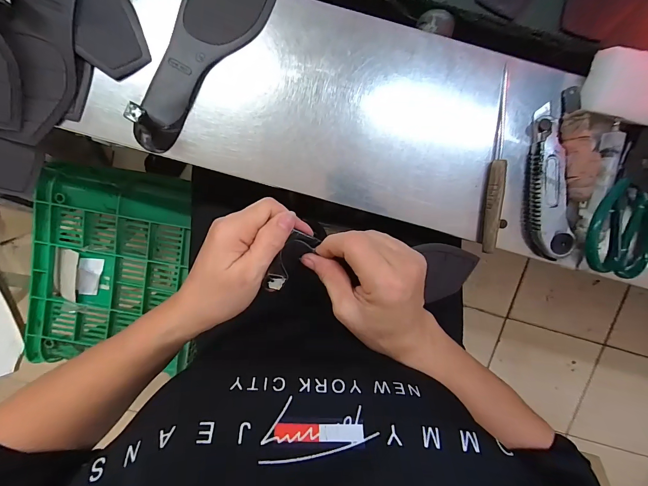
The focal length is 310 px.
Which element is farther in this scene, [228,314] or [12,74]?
[12,74]

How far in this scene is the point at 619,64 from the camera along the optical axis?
0.301 meters

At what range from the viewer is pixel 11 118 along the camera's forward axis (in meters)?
0.326

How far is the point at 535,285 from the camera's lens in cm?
121.3

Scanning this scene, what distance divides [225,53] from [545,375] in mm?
1441

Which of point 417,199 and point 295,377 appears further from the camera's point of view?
point 417,199

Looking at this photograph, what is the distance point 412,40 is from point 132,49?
0.978 ft

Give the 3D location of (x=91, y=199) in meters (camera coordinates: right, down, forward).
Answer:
(-0.440, -0.082, 0.583)

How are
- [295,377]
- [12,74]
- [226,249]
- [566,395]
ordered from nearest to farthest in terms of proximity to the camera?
[295,377] < [226,249] < [12,74] < [566,395]

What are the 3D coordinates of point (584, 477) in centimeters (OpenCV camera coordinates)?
(22.6, 20.4, 26.7)

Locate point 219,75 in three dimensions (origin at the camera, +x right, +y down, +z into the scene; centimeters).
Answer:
(-11.3, -18.1, 33.2)

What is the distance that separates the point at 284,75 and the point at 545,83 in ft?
0.932

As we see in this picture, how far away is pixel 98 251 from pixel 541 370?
1.464m

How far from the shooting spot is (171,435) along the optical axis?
0.177 meters

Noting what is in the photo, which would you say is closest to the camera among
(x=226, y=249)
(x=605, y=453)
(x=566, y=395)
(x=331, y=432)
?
(x=331, y=432)

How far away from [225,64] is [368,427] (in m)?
0.362

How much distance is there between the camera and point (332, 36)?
32.8 cm

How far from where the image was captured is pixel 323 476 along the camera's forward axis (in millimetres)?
176

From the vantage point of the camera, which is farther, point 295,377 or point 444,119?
point 444,119

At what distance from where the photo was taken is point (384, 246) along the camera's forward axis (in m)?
0.238

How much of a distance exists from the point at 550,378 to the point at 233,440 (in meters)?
1.397

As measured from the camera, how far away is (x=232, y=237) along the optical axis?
236mm

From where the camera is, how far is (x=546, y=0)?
1.111 ft
